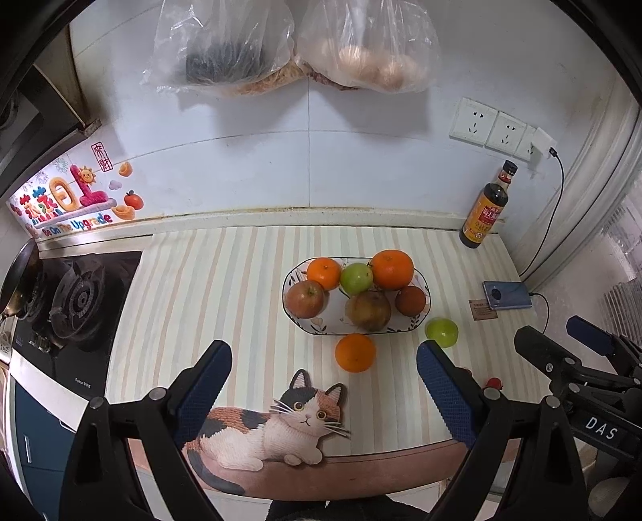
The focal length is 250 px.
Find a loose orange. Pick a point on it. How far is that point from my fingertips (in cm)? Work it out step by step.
Where the fingertips would meet: at (322, 336), depth: about 13.1 cm
Loose orange: at (355, 353), depth: about 35.9 cm
Ahead = object depth - fingertip depth = 35.9 - 13.1 = 22.8 cm
Right of the fingertips: about 5.0 cm
Down from the fingertips: about 8.9 cm
Total distance = sqrt(ahead^2 + right^2 + down^2) = sqrt(22.8^2 + 5.0^2 + 8.9^2) = 25.0 cm
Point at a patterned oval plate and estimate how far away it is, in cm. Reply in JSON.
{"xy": [295, 321], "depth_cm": 41.0}
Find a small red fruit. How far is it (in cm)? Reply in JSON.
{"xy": [492, 382], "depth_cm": 35.3}
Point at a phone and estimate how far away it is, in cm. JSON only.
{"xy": [506, 295], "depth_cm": 47.0}
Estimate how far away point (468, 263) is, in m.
0.526
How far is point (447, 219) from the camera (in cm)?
55.8
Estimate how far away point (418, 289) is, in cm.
42.0
